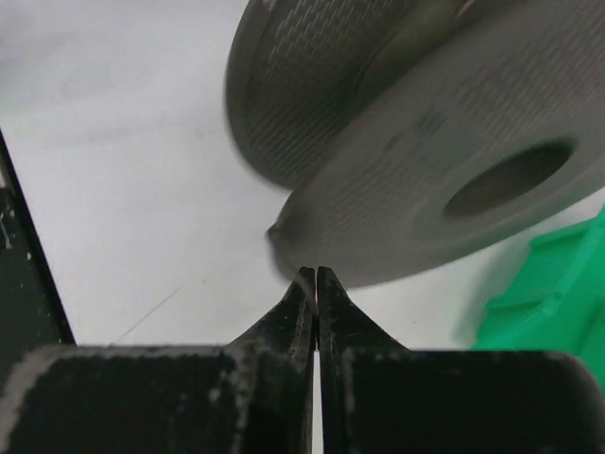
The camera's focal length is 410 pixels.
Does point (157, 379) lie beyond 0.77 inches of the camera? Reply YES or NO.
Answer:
YES
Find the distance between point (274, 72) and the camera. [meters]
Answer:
About 0.135 meters from the camera.
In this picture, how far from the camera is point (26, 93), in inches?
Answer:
11.7 inches.
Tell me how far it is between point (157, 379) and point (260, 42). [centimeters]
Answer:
approx 11.7 centimeters
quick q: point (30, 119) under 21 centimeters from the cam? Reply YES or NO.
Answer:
NO
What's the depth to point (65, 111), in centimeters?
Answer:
30.3 centimeters or so.
